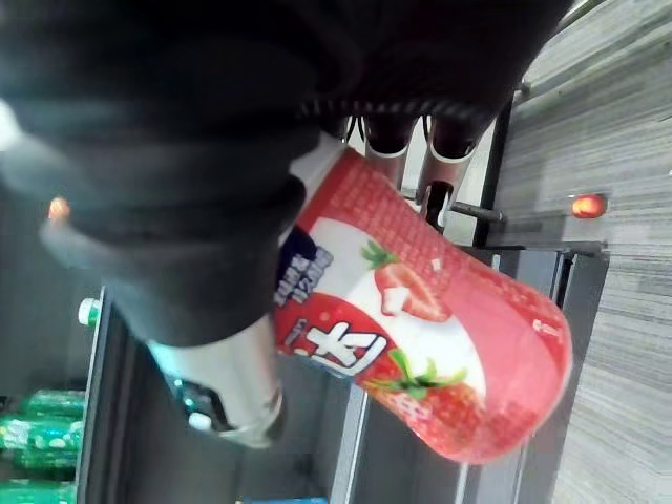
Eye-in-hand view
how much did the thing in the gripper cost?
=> can't tell from the photo
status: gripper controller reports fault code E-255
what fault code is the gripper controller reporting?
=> E-255
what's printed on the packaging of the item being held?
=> it has pictures of strawberries with green leaves, plus some white lettering.
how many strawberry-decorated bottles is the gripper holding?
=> just one
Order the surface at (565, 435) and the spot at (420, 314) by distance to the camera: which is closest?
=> That's the spot at (420, 314).
